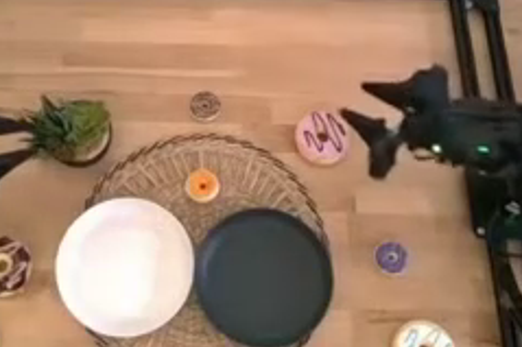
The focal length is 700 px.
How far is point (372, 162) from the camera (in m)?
0.855
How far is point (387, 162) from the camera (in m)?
0.854
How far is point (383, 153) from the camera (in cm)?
84.1
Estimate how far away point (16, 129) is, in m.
0.890
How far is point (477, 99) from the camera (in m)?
0.774
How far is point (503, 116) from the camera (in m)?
0.754
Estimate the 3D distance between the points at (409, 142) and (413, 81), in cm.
9.2
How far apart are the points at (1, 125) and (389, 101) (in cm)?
51.9
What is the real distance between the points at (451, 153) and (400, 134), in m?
0.065
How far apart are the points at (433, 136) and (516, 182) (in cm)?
16.2
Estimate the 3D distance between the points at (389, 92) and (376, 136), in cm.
11.2
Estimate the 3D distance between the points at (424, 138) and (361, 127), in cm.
8.3
